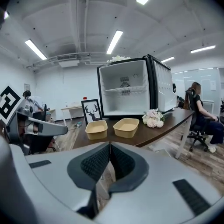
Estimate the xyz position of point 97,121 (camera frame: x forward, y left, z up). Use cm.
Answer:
(47.0, 10.6, -7.2)

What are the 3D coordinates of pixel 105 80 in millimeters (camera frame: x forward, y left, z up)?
(607, 62, 306)

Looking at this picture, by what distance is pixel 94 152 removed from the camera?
0.237ft

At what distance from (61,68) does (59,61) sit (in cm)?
66.3

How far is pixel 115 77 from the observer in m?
0.683

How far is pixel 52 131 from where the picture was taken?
0.399 ft

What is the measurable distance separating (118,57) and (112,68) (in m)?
0.109

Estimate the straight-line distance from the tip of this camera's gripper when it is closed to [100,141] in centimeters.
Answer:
21.9

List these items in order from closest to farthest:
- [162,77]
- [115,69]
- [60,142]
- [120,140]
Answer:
[120,140], [162,77], [115,69], [60,142]

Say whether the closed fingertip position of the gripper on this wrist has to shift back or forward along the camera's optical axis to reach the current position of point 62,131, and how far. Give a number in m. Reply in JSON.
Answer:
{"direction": "forward", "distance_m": 0.039}

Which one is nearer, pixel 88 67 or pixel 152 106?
pixel 152 106

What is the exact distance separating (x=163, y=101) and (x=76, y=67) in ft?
13.612

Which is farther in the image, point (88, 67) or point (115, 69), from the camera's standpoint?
point (88, 67)

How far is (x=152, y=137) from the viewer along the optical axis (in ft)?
0.924

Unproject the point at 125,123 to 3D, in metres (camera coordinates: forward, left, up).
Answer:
(0.460, -0.094, -0.086)

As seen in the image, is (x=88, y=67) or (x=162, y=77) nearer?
(x=162, y=77)

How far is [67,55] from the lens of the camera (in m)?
2.002

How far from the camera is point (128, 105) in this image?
2.328ft

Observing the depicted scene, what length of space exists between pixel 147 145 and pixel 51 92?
14.372 ft

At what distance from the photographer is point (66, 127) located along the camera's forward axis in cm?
16.0

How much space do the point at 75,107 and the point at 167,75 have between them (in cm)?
286.1

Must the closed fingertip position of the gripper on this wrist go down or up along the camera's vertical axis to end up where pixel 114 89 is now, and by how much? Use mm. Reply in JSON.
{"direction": "up", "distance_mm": 249}

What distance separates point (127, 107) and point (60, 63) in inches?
147.75

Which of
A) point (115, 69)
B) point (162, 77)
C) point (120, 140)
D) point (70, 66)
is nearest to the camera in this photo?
point (120, 140)

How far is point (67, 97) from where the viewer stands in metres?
3.061

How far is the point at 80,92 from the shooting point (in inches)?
126.74

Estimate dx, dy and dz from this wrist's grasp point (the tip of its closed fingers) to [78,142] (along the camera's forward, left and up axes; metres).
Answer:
(0.190, 0.163, -0.106)
